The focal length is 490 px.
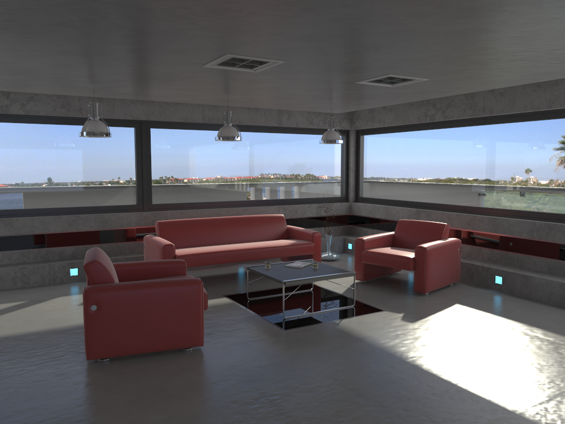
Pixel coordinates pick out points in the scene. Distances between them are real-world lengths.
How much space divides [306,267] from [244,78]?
98.2 inches

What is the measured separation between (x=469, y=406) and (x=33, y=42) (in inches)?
164

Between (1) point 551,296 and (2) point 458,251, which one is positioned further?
(2) point 458,251

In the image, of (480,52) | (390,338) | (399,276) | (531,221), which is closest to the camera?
(480,52)

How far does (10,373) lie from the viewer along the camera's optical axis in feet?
13.3

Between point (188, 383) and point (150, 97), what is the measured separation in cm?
413

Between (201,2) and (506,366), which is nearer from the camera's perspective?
(201,2)

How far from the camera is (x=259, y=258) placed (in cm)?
725

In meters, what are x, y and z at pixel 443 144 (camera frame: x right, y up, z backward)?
(2.71, 1.12, -8.20)

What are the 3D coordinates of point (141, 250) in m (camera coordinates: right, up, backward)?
(-2.32, -0.64, -8.06)

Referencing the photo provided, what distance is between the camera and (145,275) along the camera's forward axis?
208 inches

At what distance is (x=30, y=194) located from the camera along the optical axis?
731 cm

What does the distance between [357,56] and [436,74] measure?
124 centimetres

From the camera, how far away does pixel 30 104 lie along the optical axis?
709 centimetres

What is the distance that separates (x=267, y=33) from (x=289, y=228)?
17.0 feet

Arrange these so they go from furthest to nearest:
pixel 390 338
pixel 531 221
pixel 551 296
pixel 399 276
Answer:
pixel 399 276 → pixel 531 221 → pixel 551 296 → pixel 390 338

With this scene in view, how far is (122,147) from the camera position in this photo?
312 inches

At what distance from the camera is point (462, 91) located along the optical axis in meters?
6.13

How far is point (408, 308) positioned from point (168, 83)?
12.7ft

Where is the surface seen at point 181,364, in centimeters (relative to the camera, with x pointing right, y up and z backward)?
(-88, -132, -424)

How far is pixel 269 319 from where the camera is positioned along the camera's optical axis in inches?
216

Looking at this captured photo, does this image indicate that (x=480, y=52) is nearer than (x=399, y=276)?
Yes

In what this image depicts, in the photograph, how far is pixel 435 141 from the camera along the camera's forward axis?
836 cm
